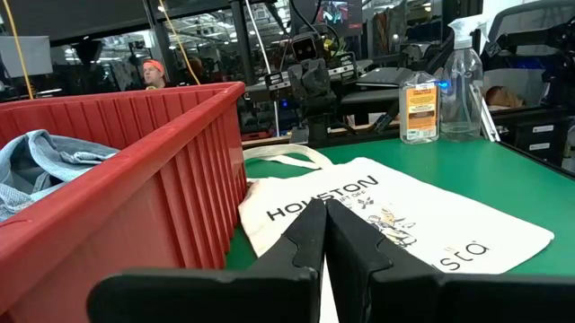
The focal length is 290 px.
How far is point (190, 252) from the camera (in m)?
0.269
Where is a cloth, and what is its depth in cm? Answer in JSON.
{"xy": [45, 160], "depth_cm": 34.3}
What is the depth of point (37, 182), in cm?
37.7
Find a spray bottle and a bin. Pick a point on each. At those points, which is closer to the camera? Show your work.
Spray bottle: pixel (460, 126), depth ≈ 65.3 cm
Bin: pixel (145, 213), depth ≈ 18.6 cm
Comparison: 18.6 < 65.3
Closer to the camera: bin
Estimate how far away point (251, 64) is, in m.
1.217
